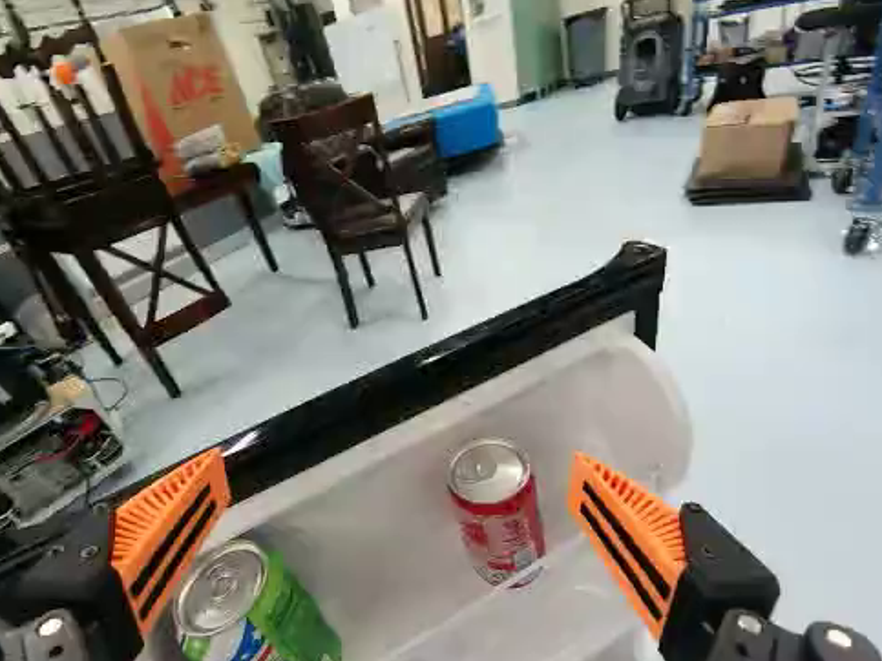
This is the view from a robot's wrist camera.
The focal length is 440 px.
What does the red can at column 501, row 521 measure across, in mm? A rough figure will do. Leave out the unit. 51
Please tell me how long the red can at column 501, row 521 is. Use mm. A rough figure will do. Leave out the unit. 96
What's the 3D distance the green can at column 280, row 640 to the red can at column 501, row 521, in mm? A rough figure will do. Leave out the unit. 142
